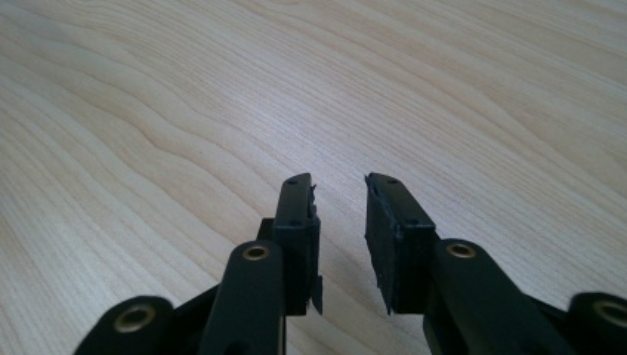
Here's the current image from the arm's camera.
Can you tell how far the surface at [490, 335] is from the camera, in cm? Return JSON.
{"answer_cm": 4.9}
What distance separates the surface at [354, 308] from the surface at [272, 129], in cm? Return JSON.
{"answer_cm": 9.1}
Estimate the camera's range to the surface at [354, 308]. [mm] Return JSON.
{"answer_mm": 121}
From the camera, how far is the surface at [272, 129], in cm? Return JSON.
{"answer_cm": 16.1}
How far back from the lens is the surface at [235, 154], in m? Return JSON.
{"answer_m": 0.155}
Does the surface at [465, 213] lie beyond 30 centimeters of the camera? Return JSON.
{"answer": false}
